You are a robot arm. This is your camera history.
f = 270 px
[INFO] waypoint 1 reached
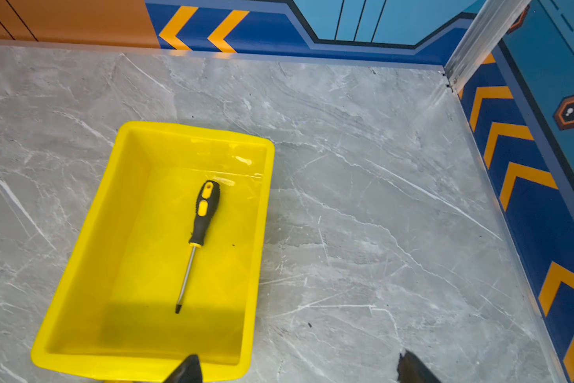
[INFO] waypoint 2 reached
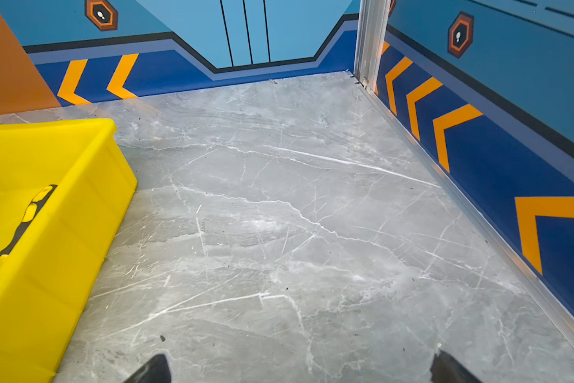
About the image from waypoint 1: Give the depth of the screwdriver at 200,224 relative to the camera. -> Roughly 326 mm.
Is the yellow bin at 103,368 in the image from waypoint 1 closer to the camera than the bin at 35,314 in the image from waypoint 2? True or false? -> False.
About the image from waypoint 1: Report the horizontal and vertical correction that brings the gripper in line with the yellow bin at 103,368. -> 161 mm left, 116 mm down.
